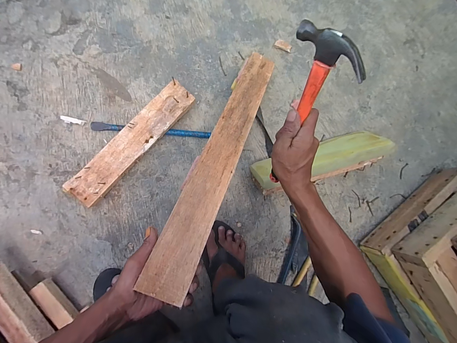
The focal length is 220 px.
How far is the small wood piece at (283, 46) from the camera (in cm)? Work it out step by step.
Endpoints: (274, 42), (291, 48)
True size ≈ 5.5 cm
Size in pixels = √((291 - 274)² + (48 - 42)²) = 18 px
Depth = focal length · true size / size in pixels = 220 · 5.5 / 18 = 67.2 cm
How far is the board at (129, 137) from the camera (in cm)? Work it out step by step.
Endpoints: (75, 197), (187, 90)
True size ≈ 42.3 cm
Size in pixels = √((187 - 75)² + (197 - 90)²) = 155 px
Depth = focal length · true size / size in pixels = 220 · 42.3 / 155 = 60.0 cm
